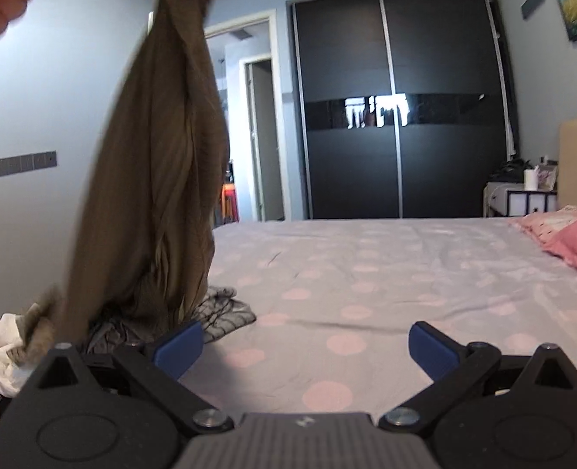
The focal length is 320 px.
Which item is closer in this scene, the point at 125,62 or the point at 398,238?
the point at 398,238

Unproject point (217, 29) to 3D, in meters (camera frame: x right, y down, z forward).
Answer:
(-0.686, -1.907, 2.573)

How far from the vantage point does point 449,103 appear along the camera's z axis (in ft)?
7.141

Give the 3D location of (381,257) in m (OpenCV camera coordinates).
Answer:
(0.300, 0.075, 1.034)

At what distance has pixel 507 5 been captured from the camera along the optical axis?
64.87 inches

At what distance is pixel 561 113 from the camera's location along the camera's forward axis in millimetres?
1321

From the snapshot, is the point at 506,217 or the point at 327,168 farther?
the point at 327,168

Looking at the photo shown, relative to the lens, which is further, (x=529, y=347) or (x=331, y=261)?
(x=331, y=261)

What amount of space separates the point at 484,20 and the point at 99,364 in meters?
3.020

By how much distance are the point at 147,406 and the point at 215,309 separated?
0.656 m

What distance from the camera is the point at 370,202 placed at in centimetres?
257.1

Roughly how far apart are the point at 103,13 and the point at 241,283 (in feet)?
7.129

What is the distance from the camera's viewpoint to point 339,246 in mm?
1203

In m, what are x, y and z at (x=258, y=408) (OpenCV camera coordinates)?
(-0.046, 0.245, 0.418)

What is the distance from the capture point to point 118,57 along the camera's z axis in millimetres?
1820

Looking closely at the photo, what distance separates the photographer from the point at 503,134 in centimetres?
208.1

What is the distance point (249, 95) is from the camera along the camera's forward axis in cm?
372.5

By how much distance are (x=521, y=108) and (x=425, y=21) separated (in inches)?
40.24

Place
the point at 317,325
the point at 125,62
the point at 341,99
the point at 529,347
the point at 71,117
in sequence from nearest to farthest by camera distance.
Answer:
the point at 529,347 < the point at 317,325 < the point at 71,117 < the point at 125,62 < the point at 341,99

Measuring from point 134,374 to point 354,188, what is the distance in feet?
8.616

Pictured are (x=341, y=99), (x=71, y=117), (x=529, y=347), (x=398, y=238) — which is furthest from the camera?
(x=341, y=99)

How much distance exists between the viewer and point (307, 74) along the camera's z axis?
2499mm

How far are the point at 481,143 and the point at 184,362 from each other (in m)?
2.658
